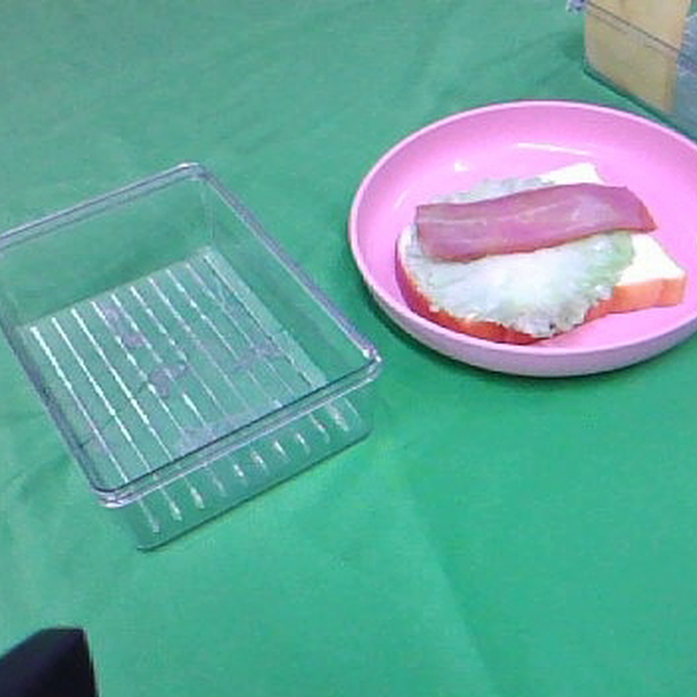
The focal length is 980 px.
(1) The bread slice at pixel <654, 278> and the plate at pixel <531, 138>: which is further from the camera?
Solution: the plate
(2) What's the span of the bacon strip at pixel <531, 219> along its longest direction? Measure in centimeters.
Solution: 12.3cm
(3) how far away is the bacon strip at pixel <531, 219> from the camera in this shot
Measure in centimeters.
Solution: 51.7cm
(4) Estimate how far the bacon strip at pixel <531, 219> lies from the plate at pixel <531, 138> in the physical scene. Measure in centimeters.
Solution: 9.4cm
